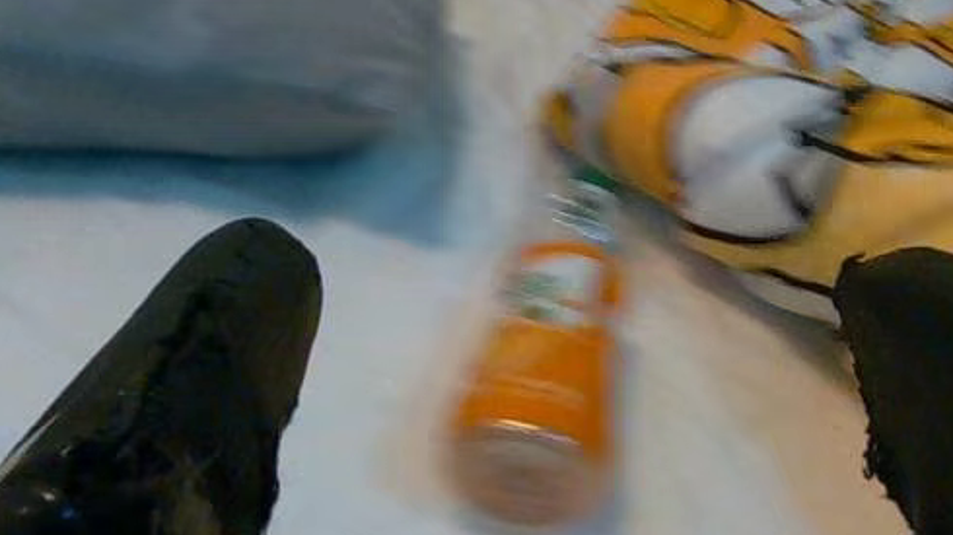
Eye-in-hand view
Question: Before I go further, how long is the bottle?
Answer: 0.106 m

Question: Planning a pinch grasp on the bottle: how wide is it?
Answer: 0.051 m

